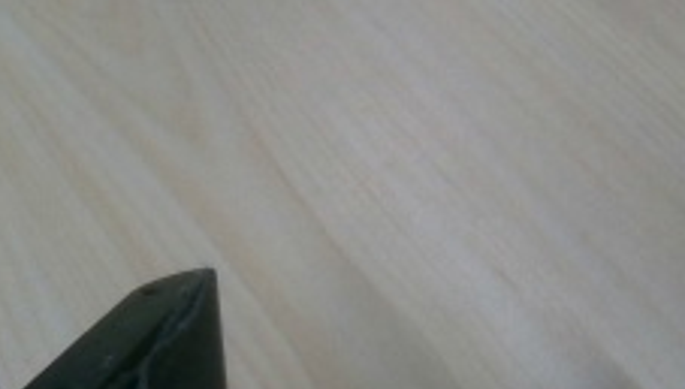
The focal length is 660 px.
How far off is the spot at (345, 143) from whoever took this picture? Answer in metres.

0.149 metres.

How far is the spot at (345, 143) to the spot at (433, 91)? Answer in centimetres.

2.4 centimetres.

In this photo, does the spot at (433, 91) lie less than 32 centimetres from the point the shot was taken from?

Yes.

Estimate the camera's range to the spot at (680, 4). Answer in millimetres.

155 millimetres.

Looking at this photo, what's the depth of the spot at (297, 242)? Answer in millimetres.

139 millimetres.

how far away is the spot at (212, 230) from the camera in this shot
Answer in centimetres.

14.4 centimetres.

